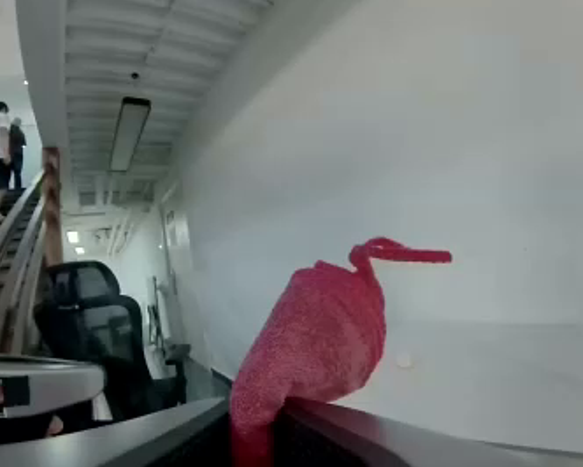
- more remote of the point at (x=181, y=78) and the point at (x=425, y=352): The point at (x=181, y=78)
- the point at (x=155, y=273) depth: 336.7 cm
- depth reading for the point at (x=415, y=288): 86.1 cm
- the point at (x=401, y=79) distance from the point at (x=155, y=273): 355.8 cm
